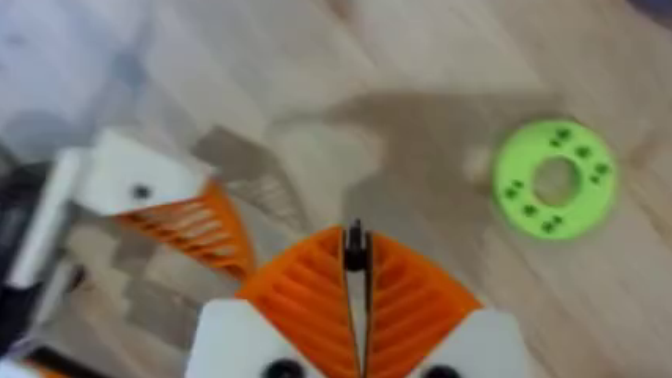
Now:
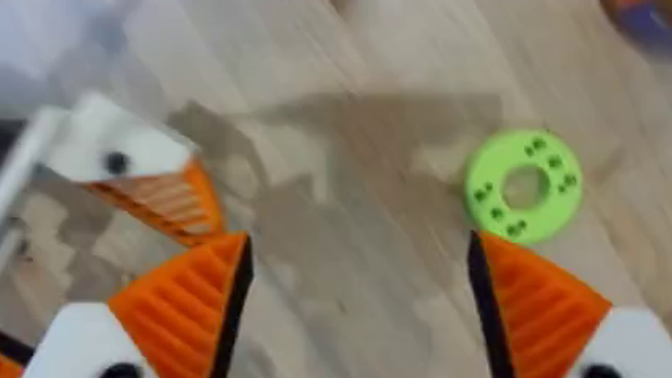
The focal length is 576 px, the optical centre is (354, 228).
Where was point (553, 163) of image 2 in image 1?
[582, 152]
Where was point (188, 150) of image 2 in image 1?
[203, 175]
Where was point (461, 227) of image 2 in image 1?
[497, 228]
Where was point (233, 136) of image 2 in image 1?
[263, 156]
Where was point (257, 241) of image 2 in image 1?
hidden
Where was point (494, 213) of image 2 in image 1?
[528, 211]
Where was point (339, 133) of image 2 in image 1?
[359, 142]
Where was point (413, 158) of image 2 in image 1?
[438, 160]
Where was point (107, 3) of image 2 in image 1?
[125, 42]
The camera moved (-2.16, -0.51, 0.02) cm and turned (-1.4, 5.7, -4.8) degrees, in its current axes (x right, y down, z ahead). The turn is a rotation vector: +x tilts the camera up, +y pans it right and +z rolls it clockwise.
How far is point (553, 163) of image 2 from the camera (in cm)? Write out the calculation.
Match in image 1: (582, 152)
Lens distortion: small
Corrected for the turn = (582, 152) rotated by (1.4, -5.7, 4.8) degrees = (525, 157)
Shift in x = 525 − 553 = -28 px
Pixels from centre = 525 − 354 = 171 px
Depth = (focal length × move right − pixels from centre × move ahead) / shift = (576 × (-2.16) − 171 × 0.02) / (-28) = (-1244.16 − 3.42) / (-28) = -1247.58 / (-28) = 44.6 cm
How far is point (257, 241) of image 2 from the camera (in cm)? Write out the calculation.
Match in image 1: hidden, so can't triangulate
Depth by eye ≈ 45.0 cm
